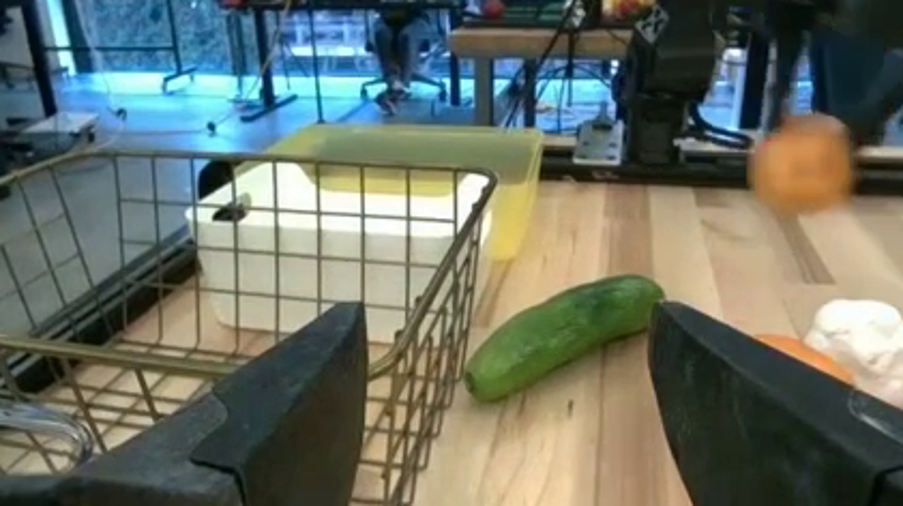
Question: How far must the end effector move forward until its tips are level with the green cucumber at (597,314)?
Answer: 28.1 centimeters

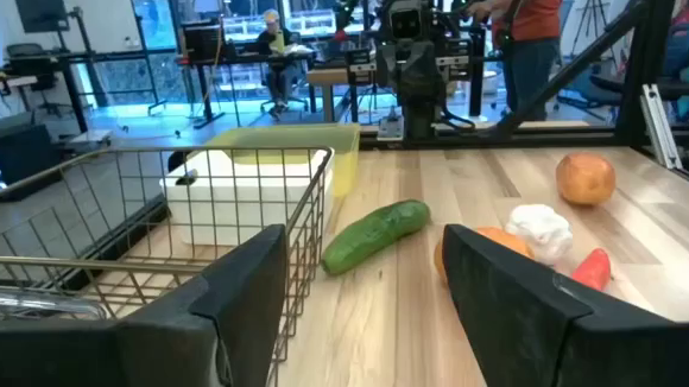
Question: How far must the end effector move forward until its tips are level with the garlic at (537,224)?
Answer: 24.0 centimeters

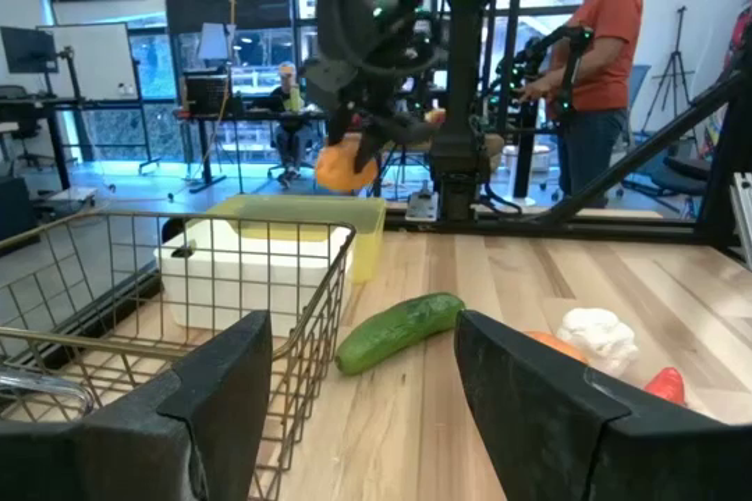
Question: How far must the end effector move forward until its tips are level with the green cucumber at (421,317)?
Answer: 28.1 centimeters

